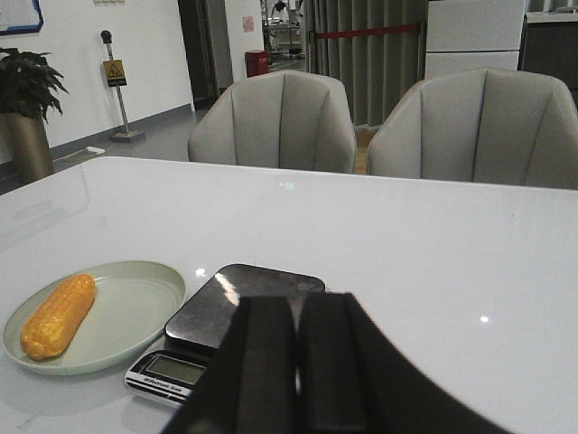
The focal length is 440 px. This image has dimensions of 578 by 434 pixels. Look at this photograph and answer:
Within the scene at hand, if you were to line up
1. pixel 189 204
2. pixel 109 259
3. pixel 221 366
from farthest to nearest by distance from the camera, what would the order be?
pixel 189 204, pixel 109 259, pixel 221 366

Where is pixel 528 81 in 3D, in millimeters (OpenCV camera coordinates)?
(576, -296, 1068)

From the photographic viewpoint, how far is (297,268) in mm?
615

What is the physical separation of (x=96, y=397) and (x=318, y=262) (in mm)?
317

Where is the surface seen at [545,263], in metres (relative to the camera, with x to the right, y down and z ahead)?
(0.342, 0.075, 0.593)

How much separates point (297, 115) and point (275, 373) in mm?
1244

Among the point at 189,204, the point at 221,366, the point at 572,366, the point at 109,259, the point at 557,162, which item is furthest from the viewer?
the point at 557,162

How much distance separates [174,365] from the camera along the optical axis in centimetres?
42.2

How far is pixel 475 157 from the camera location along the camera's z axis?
1141 millimetres

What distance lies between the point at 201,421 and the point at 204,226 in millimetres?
697

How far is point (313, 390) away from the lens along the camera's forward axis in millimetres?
80

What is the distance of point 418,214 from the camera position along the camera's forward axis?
2.461ft

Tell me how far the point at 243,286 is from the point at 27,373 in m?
0.236

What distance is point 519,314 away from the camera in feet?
1.642

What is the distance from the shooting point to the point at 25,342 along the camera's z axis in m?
0.454

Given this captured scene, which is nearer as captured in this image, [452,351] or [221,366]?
[221,366]

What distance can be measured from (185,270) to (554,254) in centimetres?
50.6

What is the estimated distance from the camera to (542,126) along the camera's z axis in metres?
1.023

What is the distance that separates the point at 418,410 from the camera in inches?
2.67

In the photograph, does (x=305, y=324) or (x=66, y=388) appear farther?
(x=66, y=388)

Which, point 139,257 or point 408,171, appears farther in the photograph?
point 408,171

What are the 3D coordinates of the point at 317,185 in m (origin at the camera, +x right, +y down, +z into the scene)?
(0.063, -0.042, 0.899)

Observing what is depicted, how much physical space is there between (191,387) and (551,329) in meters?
0.374
